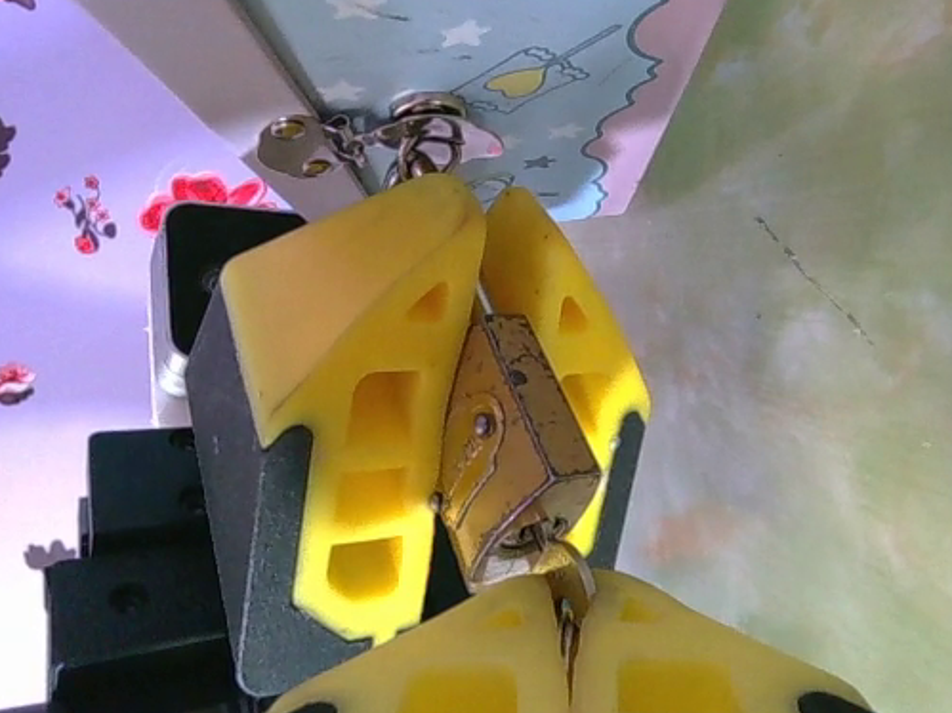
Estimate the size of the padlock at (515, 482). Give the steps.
Actual span ≈ 2.9 cm
Edges: (461, 349), (547, 559)
Span in the image = √((547 − 461)² + (559 − 349)²) = 227 px
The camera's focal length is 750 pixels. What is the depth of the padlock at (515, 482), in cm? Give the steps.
Distance from the camera = focal length × actual span / span in the image = 750 × 2.9 / 227 = 9.6 cm
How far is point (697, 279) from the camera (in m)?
0.176
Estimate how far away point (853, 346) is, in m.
0.120
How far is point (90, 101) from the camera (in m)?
0.667
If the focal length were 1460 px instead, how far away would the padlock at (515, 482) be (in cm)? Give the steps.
Distance from the camera = focal length × actual span / span in the image = 1460 × 2.9 / 227 = 18.7 cm
